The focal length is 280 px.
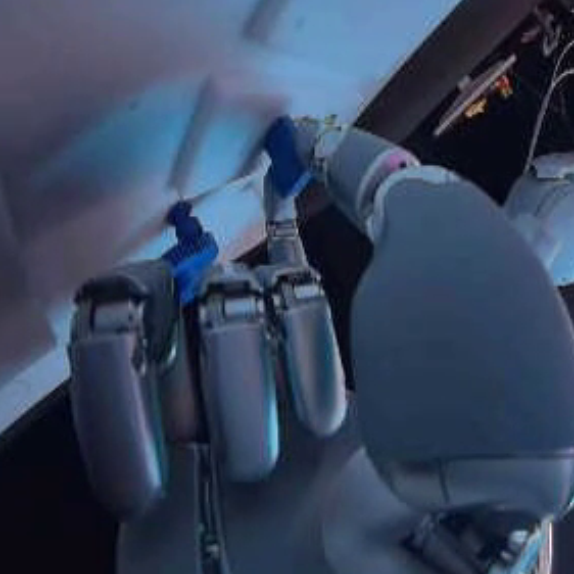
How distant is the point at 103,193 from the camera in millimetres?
88

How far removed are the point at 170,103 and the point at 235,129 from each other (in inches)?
1.46

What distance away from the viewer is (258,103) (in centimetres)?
10.7

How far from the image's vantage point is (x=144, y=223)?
12.5cm

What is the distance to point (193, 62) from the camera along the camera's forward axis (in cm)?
7.1

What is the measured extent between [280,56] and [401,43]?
0.326 ft

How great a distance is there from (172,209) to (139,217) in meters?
0.02

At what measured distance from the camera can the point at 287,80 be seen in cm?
10.6

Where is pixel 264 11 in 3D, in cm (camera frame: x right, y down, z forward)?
(-1.1, -6.7, 6.8)

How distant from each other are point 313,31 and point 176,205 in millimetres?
93

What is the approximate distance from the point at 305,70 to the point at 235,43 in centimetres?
4.3

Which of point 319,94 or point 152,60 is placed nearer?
point 152,60

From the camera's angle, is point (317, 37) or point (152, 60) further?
point (317, 37)

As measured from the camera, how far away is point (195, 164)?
110 mm

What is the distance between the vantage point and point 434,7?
0.11m

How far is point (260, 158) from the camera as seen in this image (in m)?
0.15

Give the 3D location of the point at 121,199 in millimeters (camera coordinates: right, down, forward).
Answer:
(-67, -25, 99)

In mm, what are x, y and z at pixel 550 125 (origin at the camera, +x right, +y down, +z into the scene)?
(1879, -900, 1202)

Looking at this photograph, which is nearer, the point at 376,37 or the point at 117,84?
the point at 117,84

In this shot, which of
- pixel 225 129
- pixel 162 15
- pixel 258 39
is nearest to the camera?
pixel 162 15

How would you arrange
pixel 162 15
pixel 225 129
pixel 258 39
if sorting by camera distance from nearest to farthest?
pixel 162 15 → pixel 258 39 → pixel 225 129

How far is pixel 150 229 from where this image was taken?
133mm
